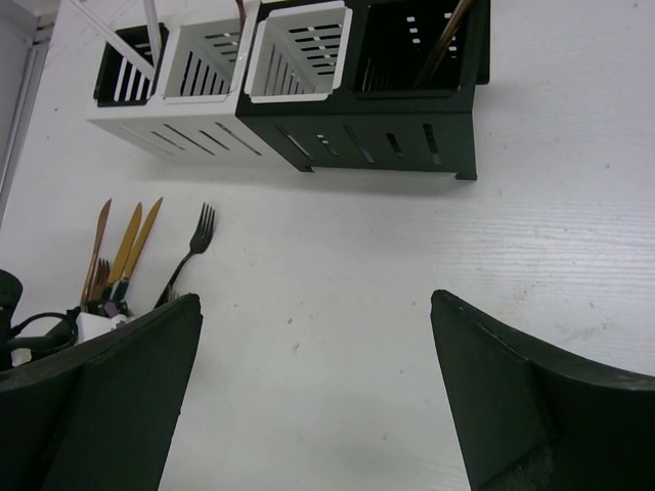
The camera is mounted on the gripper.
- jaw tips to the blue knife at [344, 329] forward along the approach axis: Not in this picture.
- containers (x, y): [398, 143]
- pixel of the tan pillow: Not visible.
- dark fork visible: Yes.
